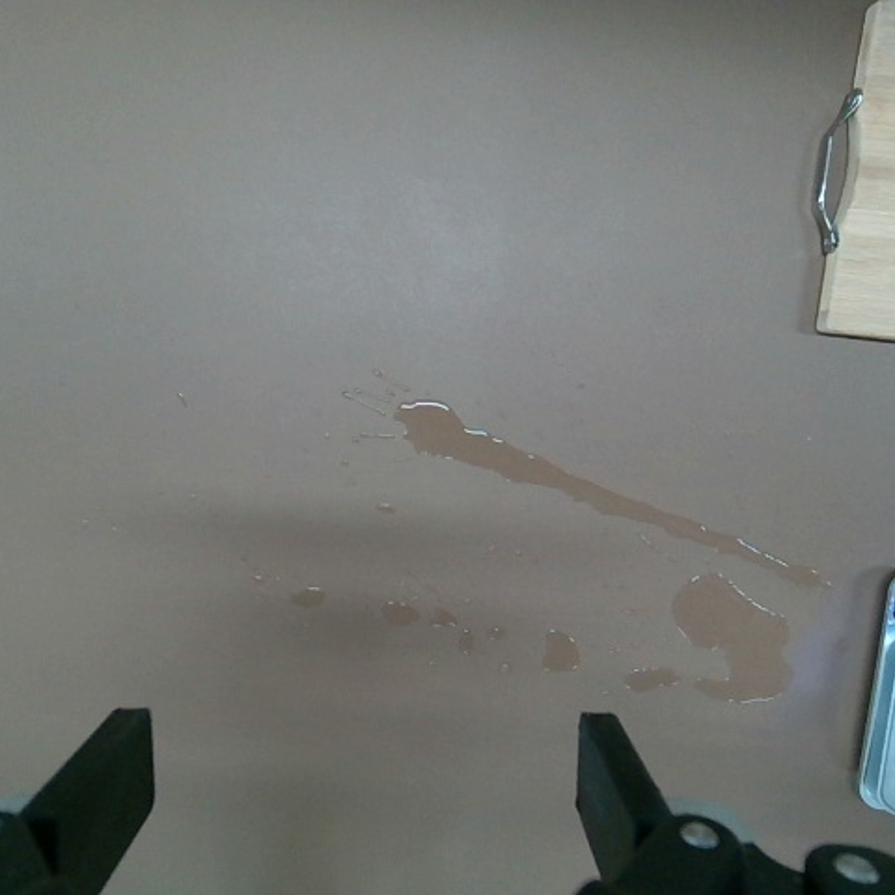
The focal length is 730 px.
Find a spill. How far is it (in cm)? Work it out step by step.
Location: (716, 616)
Opposite edges: (727, 581), (737, 702)
Apparent size = √((737 − 727)² + (702 − 581)²) = 121 px
Physical size ≈ 10.4 cm
Distance from the camera = focal length × physical size / apparent size = 730 × 10.4 / 121 = 62.7 cm
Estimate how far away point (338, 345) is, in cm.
55.6
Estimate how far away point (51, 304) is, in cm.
55.0
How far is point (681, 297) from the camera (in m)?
0.55
